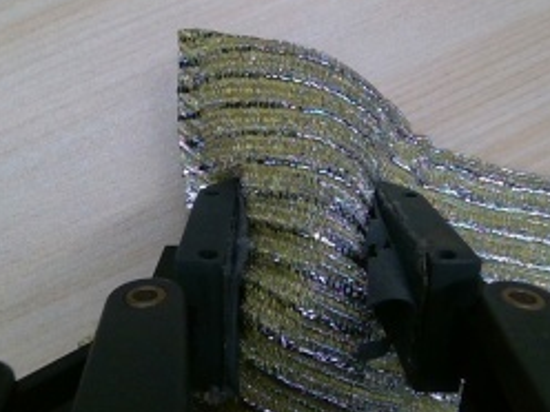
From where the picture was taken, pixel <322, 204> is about 4 in away.
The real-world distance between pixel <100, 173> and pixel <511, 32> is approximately 5 in.
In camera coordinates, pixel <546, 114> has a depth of 5 in.
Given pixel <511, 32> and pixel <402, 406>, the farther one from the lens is pixel <511, 32>.
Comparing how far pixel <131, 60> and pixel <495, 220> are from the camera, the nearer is pixel <495, 220>.
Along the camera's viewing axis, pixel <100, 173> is 5 in out.
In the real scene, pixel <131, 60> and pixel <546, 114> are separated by 5 in, point to point.
